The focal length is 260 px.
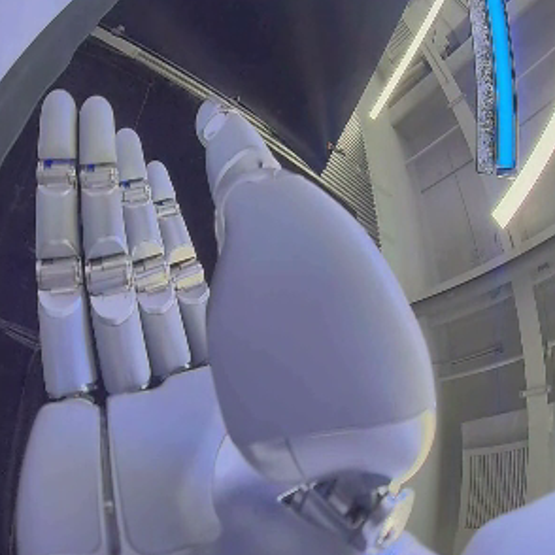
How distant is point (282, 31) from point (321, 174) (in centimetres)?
69.1

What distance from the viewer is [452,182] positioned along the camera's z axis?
252.1cm

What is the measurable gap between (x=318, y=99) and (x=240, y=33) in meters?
0.48

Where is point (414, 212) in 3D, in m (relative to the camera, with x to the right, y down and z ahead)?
(1.420, -0.475, 2.411)

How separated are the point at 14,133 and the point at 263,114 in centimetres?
109.0

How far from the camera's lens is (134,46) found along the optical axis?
690 mm

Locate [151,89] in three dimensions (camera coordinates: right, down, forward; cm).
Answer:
(-41.9, -50.1, 68.4)

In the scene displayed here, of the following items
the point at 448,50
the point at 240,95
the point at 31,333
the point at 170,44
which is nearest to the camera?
the point at 31,333

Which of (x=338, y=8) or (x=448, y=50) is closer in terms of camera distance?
(x=338, y=8)

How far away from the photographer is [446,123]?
2.51m

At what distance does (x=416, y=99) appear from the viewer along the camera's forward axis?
2732 millimetres

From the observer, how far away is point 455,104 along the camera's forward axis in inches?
75.83

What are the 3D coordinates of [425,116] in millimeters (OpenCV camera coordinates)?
(1961, -1524, 2703)

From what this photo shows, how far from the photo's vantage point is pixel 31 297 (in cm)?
49.5

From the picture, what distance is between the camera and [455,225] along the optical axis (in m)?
2.39

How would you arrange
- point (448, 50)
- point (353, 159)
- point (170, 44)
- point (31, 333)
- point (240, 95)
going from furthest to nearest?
point (448, 50) > point (353, 159) > point (240, 95) > point (170, 44) > point (31, 333)

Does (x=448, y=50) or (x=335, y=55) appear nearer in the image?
(x=335, y=55)

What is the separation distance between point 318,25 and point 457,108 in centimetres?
187.9

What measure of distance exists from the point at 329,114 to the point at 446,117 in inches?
93.05

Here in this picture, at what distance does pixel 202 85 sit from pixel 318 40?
1.920 ft

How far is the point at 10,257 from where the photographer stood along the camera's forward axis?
1.469ft

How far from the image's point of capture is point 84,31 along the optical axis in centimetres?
22.1

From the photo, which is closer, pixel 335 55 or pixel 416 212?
pixel 335 55
